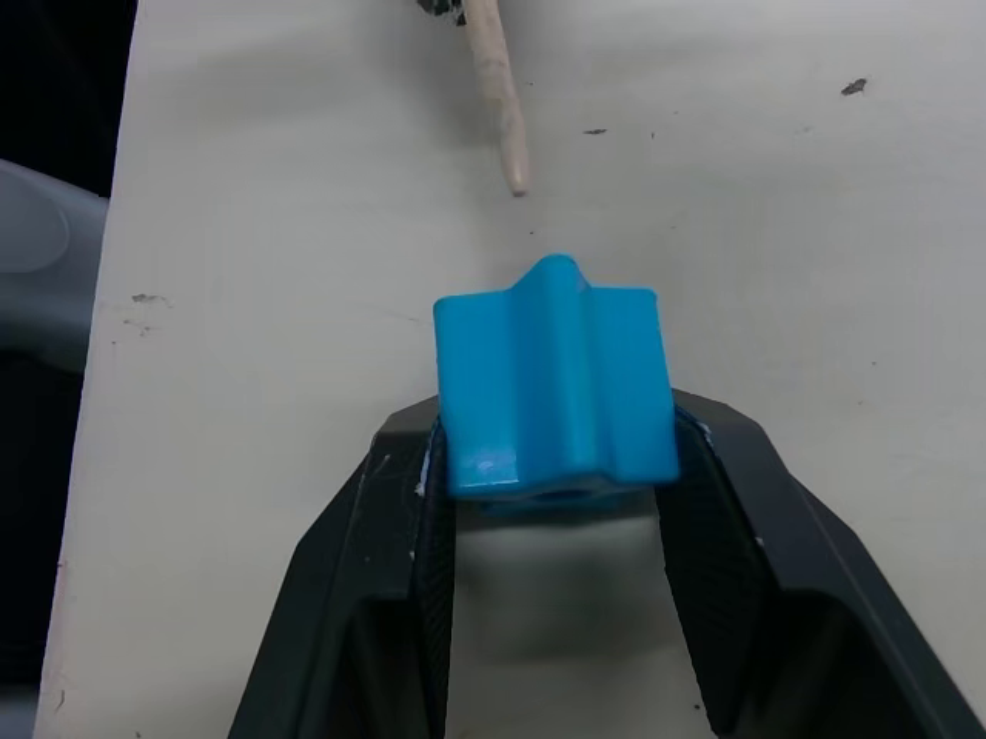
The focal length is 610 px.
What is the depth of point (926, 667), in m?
0.06
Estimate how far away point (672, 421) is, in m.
0.08
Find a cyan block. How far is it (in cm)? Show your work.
Location: (555, 397)
Opposite edges: (542, 259), (565, 487)
Span in pixels = √((565 − 542)² + (487 − 259)²) = 229 px
True span ≈ 3.0 cm
Depth = focal length × true span / span in pixels = 610 × 3.0 / 229 = 8.0 cm
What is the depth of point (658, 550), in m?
0.09
